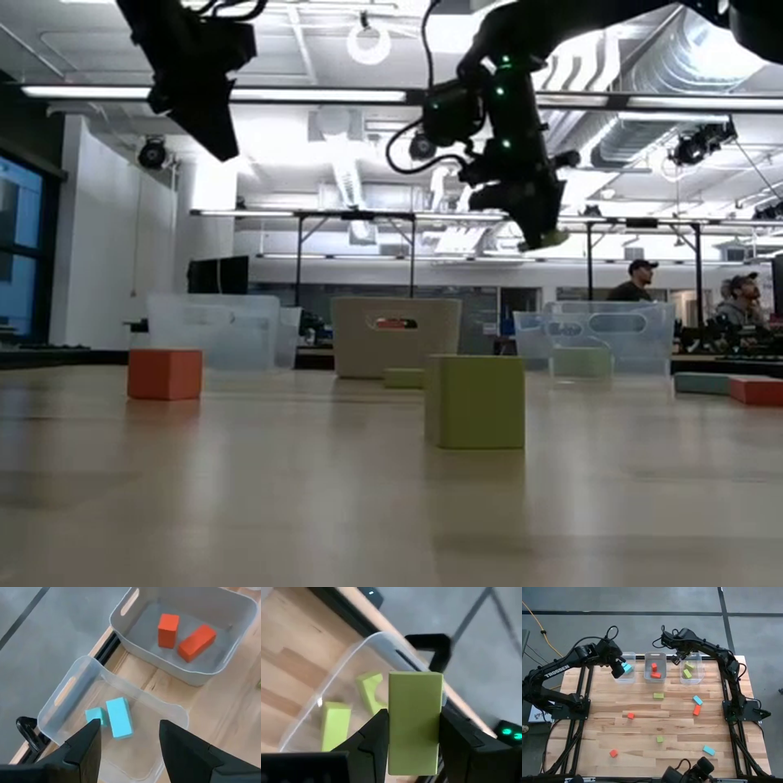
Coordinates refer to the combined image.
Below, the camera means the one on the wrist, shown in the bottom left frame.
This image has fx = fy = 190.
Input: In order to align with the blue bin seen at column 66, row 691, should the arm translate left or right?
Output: left
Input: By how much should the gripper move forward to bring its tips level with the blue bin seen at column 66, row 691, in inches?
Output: It's 8.2 in.
